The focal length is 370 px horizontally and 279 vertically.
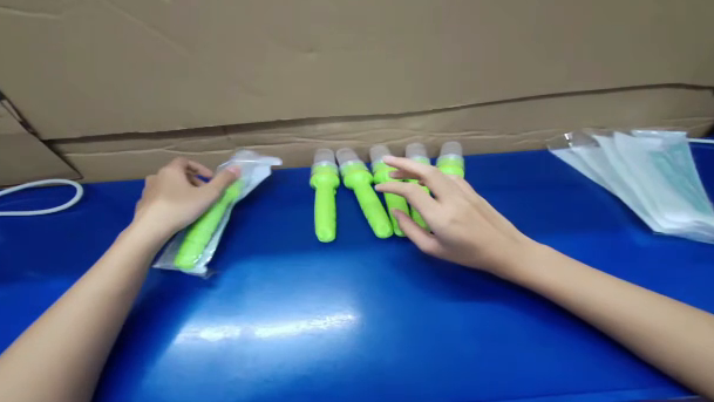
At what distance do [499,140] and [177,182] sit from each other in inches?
16.41

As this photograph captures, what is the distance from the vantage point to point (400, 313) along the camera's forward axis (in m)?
0.309

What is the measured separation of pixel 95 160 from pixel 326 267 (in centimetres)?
38.6

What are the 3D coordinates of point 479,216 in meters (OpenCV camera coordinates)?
(0.095, 0.017, 0.296)

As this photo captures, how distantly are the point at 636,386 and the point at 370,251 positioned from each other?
239 mm

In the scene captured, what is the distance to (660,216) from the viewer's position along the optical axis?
0.389m

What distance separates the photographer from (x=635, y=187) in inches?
17.05

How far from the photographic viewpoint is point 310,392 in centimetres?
25.1

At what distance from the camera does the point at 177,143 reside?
0.480 m

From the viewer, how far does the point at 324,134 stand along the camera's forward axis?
1.609 feet

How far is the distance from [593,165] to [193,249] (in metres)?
0.485

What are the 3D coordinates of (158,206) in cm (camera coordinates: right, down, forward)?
(-17.8, 0.7, 32.5)

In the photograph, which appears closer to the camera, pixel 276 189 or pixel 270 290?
pixel 270 290

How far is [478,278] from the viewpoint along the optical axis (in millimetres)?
338

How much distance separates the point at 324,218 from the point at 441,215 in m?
0.144

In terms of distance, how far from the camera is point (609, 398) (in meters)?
0.251

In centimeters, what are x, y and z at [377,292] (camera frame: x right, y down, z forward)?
(1.9, 10.9, 32.9)

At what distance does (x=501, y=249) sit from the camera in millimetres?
296

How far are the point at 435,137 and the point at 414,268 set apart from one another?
257mm
